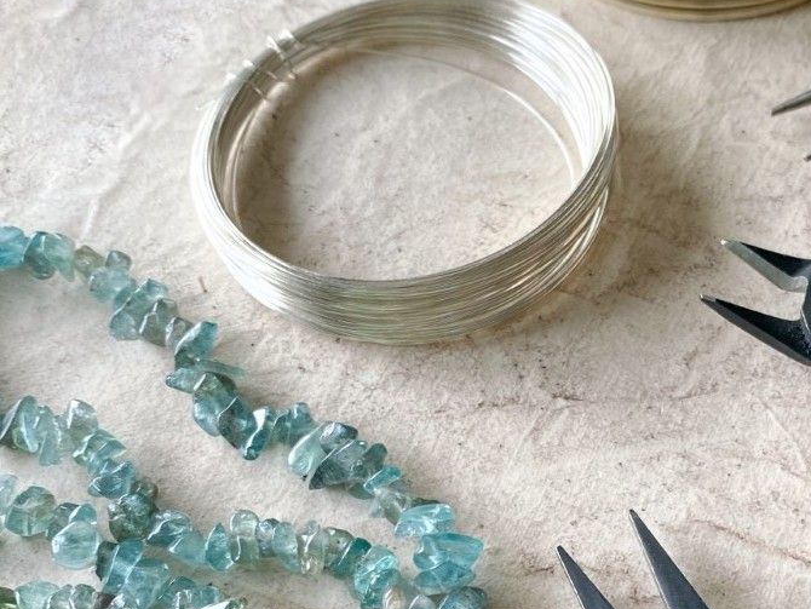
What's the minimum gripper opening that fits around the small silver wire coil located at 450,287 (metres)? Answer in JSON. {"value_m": 0.062}
